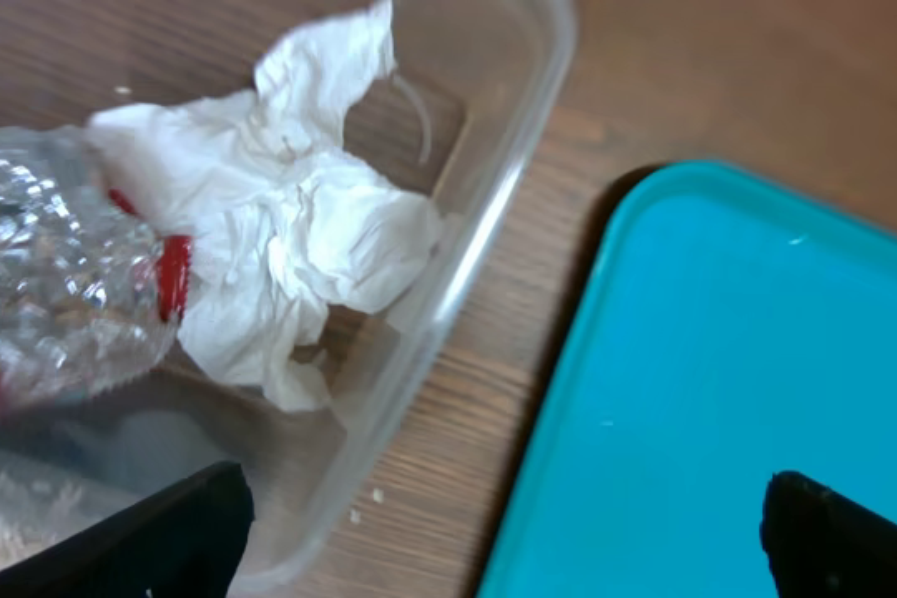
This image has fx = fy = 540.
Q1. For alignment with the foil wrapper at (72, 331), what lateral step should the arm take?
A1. Left 13.1 centimeters.

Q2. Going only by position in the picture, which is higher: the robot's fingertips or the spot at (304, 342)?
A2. The spot at (304, 342).

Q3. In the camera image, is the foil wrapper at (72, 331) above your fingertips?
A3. Yes.

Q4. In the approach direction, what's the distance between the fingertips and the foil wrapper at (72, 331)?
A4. Approx. 6.9 centimeters.

